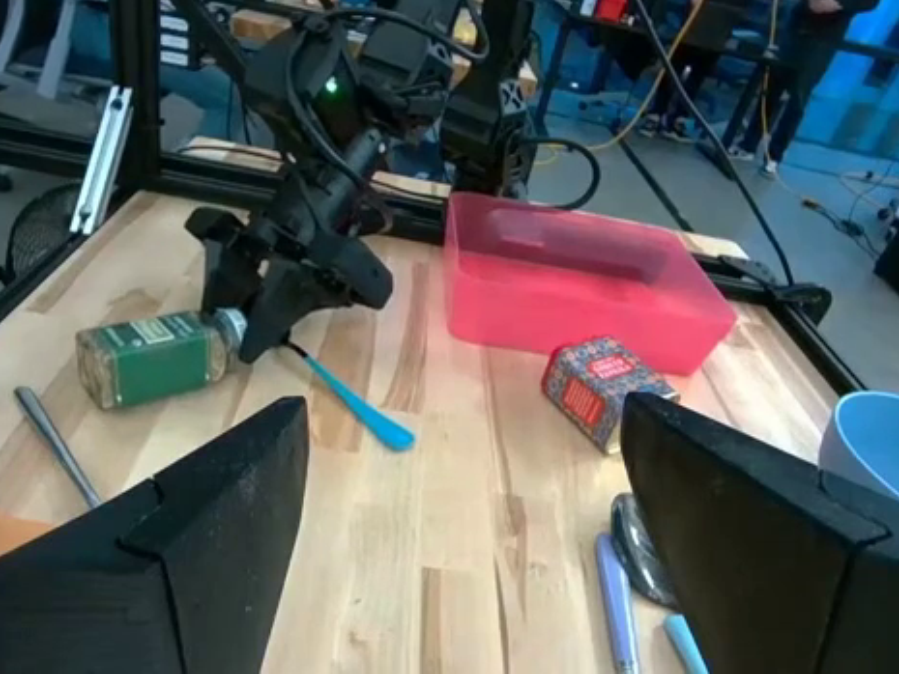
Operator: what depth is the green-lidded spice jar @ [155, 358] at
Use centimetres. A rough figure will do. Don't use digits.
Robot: thirty-nine centimetres
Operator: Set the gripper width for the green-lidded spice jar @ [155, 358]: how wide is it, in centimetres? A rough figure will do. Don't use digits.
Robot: five centimetres
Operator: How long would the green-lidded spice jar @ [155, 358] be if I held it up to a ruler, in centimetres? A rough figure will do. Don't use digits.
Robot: ten centimetres
